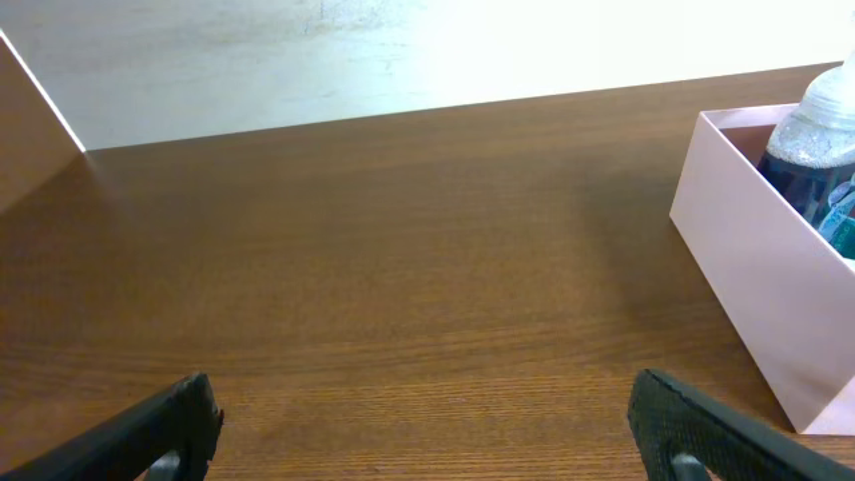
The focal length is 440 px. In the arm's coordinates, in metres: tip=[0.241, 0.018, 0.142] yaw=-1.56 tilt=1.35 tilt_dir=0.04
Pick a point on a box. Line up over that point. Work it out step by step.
Box: pixel (779, 275)
Spot straight below the gripper: below the image
Offset right in the image ≈ 0.176 m
Offset up in the image ≈ 0.113 m
Image right, in the arm's axes = (cos(yaw), sin(yaw)) = (cos(-1.56), sin(-1.56)) = (0.011, -1.000)
Image up, in the arm's axes = (-sin(yaw), cos(yaw)) = (1.000, 0.011)
Move = offset right × image right + offset up × image up = 0.176 × (0.011, -1.000) + 0.113 × (1.000, 0.011) = (0.115, -0.175) m
New position = tip + move = (0.241, 0.018) + (0.115, -0.175) = (0.356, -0.157) m
Distance to move = √(0.115² + (-0.175)²) = 0.209 m
Lined up to begin with (within 0.02 m)? 0.209 ≥ 0.02, so no
